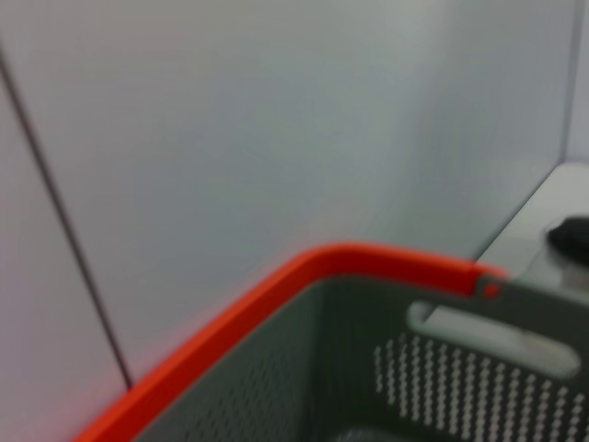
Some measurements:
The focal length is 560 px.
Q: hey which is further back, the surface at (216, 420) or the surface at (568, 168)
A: The surface at (568, 168)
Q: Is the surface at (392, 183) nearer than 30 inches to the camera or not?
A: Yes
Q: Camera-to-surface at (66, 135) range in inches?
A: Approximately 9.6 inches
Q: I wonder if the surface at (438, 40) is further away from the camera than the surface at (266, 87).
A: Yes
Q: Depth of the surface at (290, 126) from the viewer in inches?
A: Approximately 14.2 inches
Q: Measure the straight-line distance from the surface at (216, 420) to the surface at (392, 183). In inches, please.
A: Approximately 9.7 inches
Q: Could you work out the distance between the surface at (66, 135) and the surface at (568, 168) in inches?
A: Approximately 31.6 inches
